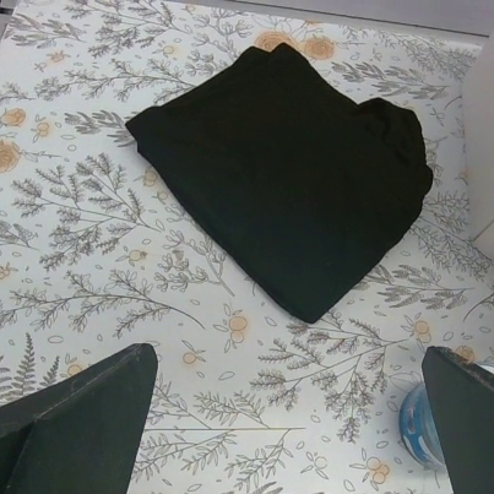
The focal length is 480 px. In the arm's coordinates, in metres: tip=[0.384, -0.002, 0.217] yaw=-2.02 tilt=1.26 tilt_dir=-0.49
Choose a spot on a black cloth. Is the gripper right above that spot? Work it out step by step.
Black cloth: at (307, 180)
Spot straight below the gripper: (258, 429)
Error right in the image: about 0.031 m
Error up in the image: about 0.186 m
Image right, in the arm's axes = (cos(yaw), sin(yaw)) = (cos(-2.02), sin(-2.02)) = (-0.434, -0.901)
Image up, in the arm's axes = (-sin(yaw), cos(yaw)) = (0.901, -0.434)
Move = error right * image right + error up * image up = 0.031 * (-0.434, -0.901) + 0.186 * (0.901, -0.434) = (0.154, -0.109) m
New position = tip + move = (0.384, -0.002) + (0.154, -0.109) = (0.538, -0.111) m
Length of the move = sqrt(0.154^2 + (-0.109)^2) = 0.189 m
Lined up (within 0.02 m)? 0.189 >= 0.02, so no
